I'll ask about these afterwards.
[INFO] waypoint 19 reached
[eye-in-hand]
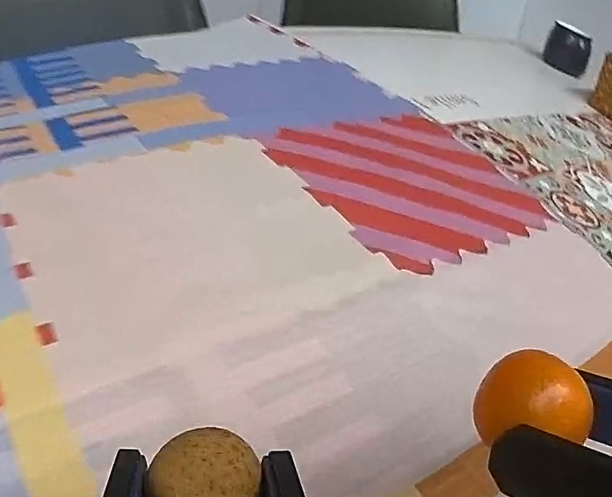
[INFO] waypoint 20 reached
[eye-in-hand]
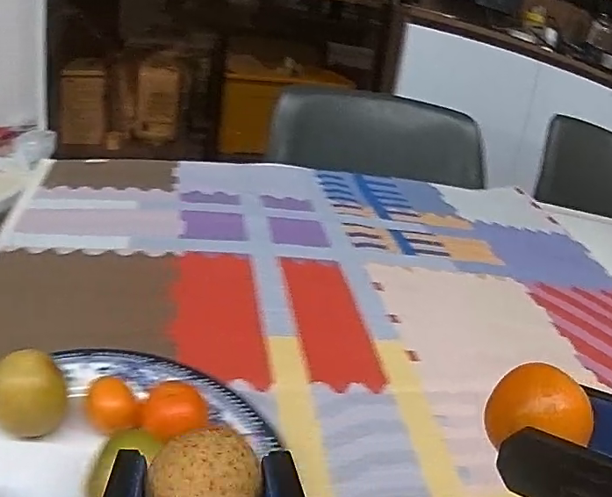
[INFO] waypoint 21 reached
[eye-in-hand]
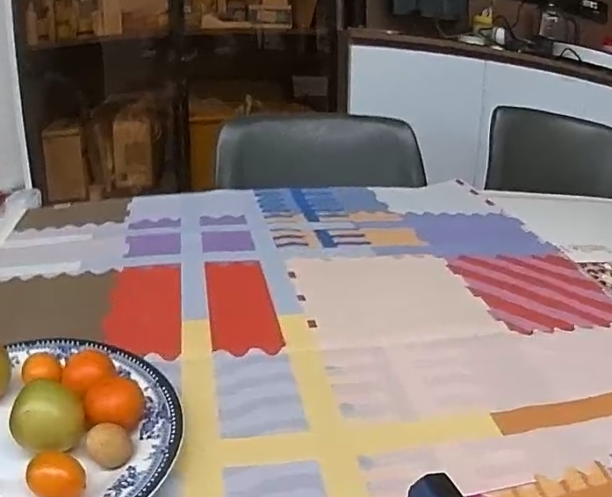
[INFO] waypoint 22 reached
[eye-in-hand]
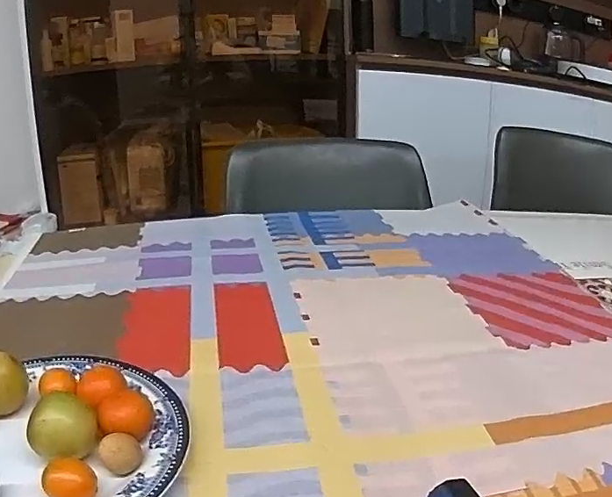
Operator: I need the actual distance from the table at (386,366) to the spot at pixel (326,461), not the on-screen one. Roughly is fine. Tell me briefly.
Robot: Close to 13 cm.
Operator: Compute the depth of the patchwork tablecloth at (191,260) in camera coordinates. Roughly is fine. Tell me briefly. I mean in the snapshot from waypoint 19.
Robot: Approximately 28 cm.
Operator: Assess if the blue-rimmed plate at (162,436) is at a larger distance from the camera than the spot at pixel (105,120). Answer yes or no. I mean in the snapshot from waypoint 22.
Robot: no
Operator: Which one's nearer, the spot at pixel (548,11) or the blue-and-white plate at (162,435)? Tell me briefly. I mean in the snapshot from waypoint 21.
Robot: The blue-and-white plate at (162,435), it seems.
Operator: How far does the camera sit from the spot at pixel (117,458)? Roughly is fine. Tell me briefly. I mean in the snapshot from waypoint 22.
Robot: 30 cm.
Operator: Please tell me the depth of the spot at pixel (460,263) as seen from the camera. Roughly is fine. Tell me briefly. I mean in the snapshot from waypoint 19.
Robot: 33 cm from the camera.
